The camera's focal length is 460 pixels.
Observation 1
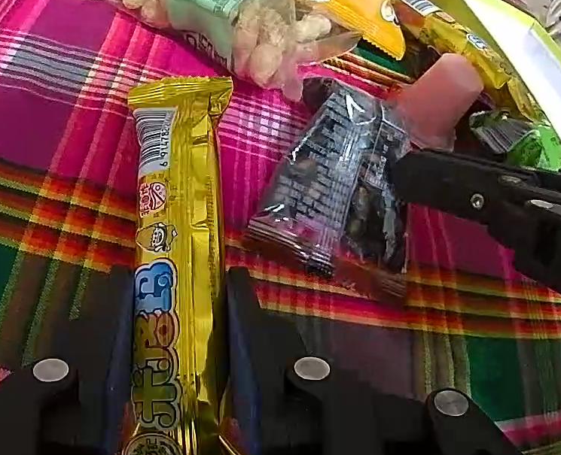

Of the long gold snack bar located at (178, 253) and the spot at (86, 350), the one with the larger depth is the long gold snack bar located at (178, 253).
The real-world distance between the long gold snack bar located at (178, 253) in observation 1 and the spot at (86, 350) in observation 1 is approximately 36 mm.
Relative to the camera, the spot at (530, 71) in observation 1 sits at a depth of 381 mm.
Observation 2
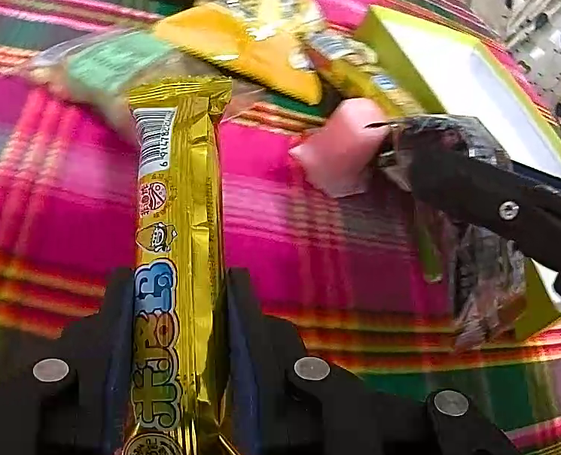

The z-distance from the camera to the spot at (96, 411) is 72 mm.
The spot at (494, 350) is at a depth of 231 mm.
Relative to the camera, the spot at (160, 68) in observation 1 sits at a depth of 184 mm.
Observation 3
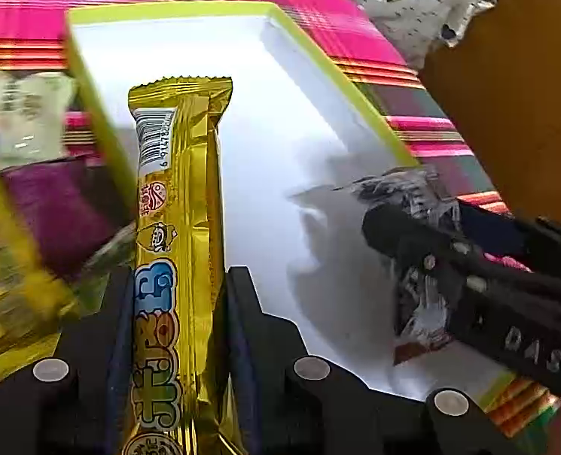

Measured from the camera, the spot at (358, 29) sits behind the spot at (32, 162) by 226 mm.
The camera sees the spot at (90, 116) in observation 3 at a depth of 216 mm.
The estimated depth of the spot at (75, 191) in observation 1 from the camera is 140 mm.
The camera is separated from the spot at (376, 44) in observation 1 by 252 mm.
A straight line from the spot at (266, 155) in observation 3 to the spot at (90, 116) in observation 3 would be 99 mm long.
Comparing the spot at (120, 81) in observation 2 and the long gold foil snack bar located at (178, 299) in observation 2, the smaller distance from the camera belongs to the long gold foil snack bar located at (178, 299) in observation 2.
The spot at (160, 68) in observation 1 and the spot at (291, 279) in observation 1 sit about 104 mm from each other.
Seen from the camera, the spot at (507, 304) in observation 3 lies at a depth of 125 mm.
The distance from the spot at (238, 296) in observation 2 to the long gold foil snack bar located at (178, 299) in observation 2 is 14 mm.
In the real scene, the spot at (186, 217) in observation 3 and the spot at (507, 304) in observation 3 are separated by 97 mm, point to point.
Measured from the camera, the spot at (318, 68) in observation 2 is 273 mm away.
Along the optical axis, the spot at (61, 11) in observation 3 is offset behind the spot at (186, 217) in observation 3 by 152 mm.
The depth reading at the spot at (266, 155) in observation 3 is 258 mm.
